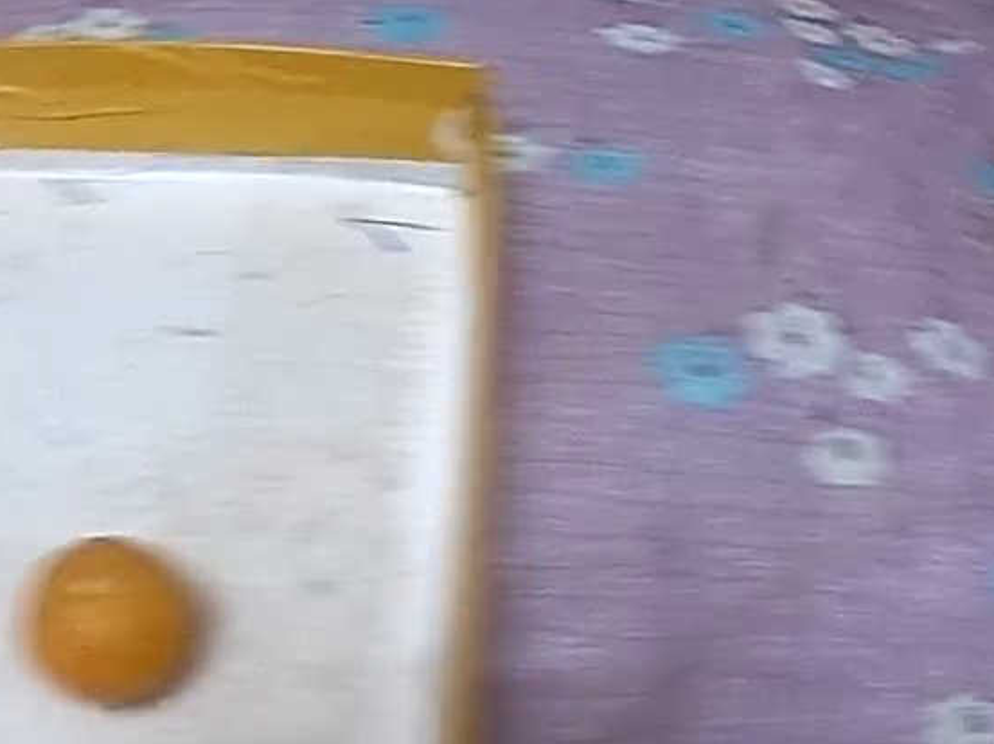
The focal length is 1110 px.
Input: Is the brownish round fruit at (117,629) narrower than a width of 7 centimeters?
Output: Yep
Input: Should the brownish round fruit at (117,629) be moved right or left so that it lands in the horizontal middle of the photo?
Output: right
